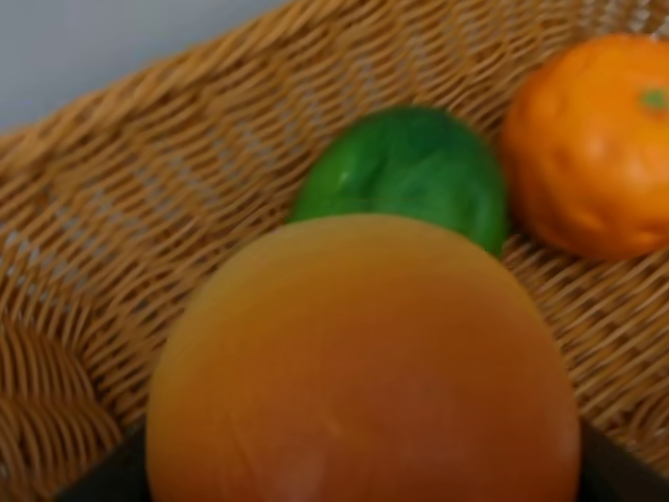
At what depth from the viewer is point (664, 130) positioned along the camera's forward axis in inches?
9.16

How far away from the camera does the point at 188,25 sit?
298 millimetres

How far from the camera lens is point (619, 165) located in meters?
0.234

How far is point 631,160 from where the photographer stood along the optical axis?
23.3 cm

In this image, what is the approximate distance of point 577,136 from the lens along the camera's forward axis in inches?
9.48

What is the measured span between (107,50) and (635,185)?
22.9cm

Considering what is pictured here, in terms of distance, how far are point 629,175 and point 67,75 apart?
0.780 ft

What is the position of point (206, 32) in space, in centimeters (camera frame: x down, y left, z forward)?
(-10.0, 5.9, 30.0)

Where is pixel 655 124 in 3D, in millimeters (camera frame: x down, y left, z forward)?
(-45, -118, 234)

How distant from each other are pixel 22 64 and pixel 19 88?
0.011 meters

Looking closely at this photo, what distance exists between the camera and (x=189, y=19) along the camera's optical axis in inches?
11.72

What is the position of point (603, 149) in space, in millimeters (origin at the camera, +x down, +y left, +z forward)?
(-36, -100, 236)

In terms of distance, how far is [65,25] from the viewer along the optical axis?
288mm

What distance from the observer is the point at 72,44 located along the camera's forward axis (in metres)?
0.288

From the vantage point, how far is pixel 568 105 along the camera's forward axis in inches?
9.64
